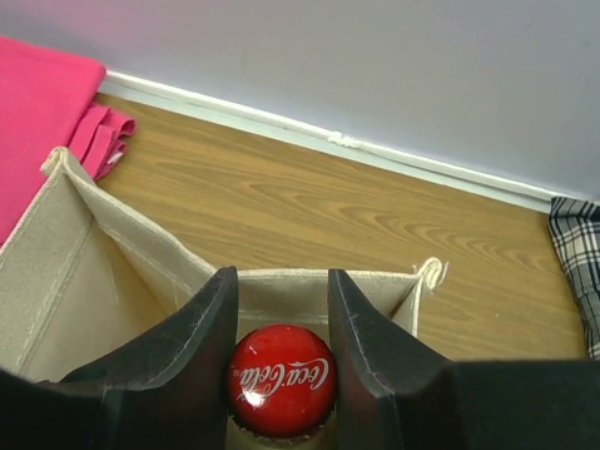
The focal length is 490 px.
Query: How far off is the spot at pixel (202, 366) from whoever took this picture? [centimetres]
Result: approx. 9 cm
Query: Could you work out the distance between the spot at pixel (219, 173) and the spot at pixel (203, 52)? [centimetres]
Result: approx. 13 cm
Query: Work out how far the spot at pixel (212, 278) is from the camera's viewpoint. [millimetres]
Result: approx. 135 mm
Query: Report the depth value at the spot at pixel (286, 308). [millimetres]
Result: approx. 170 mm
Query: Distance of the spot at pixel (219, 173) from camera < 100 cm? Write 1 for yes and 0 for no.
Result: 1
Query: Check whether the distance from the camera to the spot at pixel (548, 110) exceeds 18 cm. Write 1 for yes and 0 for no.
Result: 1
